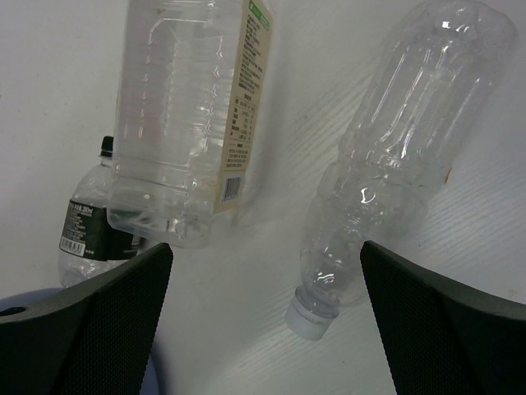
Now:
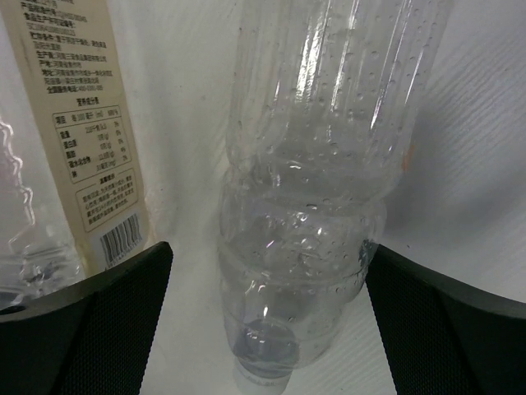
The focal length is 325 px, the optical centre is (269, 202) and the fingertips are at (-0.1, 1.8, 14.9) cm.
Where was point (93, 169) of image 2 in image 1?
[237, 136]
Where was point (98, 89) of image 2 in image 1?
[252, 93]
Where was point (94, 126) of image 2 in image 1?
[245, 112]
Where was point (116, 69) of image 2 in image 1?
[261, 86]
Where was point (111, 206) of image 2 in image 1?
[235, 163]
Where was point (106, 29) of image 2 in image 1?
[264, 62]
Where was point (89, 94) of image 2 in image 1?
[249, 94]
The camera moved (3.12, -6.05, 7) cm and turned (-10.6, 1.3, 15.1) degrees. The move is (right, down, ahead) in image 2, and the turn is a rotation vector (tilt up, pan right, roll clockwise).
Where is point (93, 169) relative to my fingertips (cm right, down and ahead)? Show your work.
Same point in image 1: (237, 136)
Lens distortion: small
Without the rotation = (237, 136) rotated by (10.6, -1.3, -15.1) degrees = (202, 83)
Parallax in x = 202 - 93 = 109 px
Pixels from centre = 202 - 269 = -67 px
Depth = (focal length * move right - pixels from centre * move ahead) / parallax = (325 * 3.12 - (-67) * 7) / 109 = (1014 - (-469)) / 109 = 1483 / 109 = 13.6 cm
Right of the camera = (x - centre x) * depth / focal length = (93 - 269) * 13.6 / 325 = -7.4 cm
Down from the camera = (y - centre y) * depth / focal length = (169 - 202) * 13.6 / 325 = -1.4 cm
Offset = (right, down, depth) - fingertips = (-7.4, -1.4, 13.6) - (-0.1, 1.8, 14.9) = (-7.3, -3.2, -1.3) cm
Would the fingertips close on that exact spot? no
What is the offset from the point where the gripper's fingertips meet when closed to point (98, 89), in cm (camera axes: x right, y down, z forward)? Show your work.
Same point in image 1: (252, 93)
Lens distortion: small
Without the rotation = (252, 93) rotated by (10.6, -1.3, -15.1) degrees = (204, 31)
Parallax in x = 204 - 98 = 106 px
Pixels from centre = 204 - 269 = -65 px
Depth = (focal length * move right - pixels from centre * move ahead) / parallax = (325 * 3.12 - (-65) * 7) / 106 = (1014 - (-455)) / 106 = 1469 / 106 = 13.9 cm
Right of the camera: about -7.5 cm
Down from the camera: about -4.9 cm
Offset = (right, down, depth) - fingertips = (-7.5, -4.9, 13.9) - (-0.1, 1.8, 14.9) = (-7.4, -6.7, -1.0) cm
Would the fingertips close on that exact spot? no
